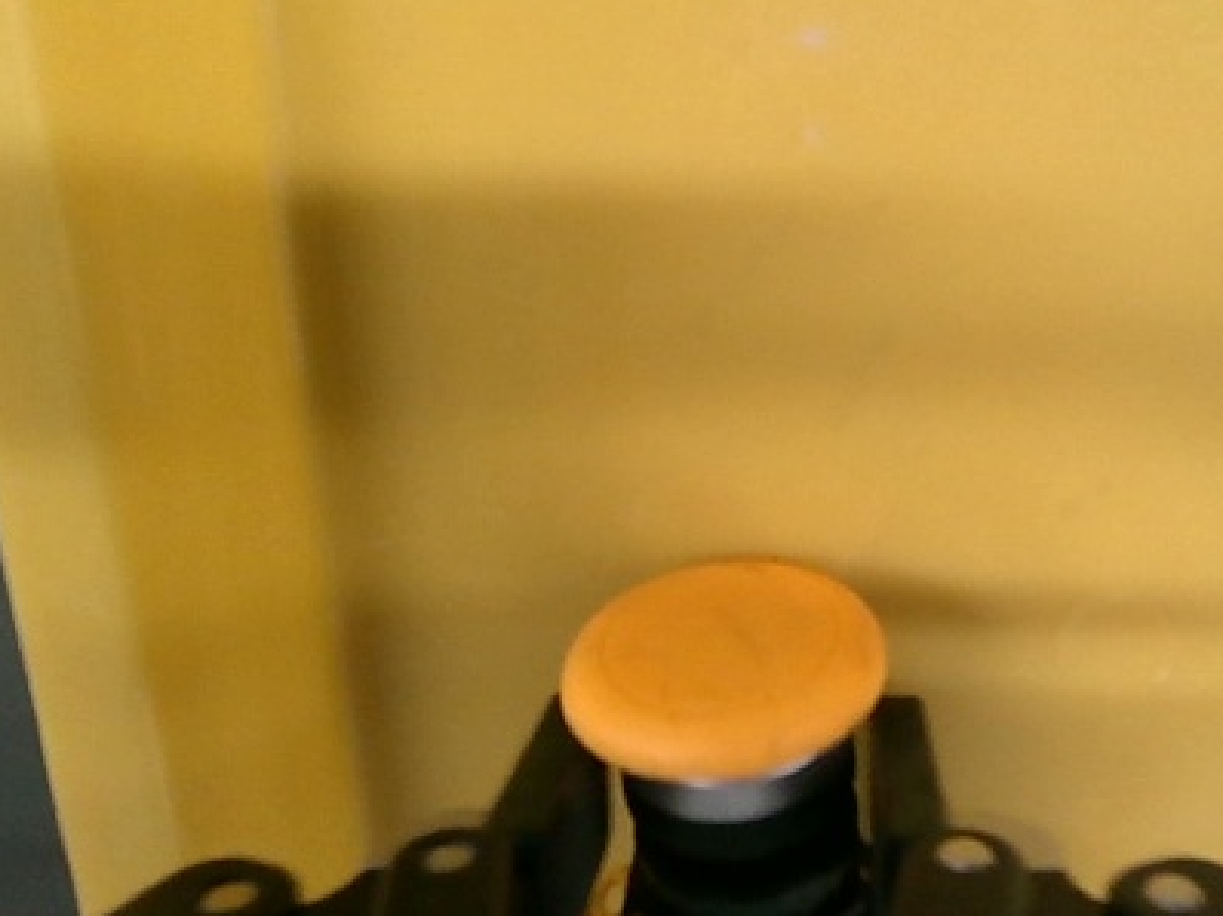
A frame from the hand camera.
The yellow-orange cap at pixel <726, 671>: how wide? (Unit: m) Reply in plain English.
Roughly 0.038 m.
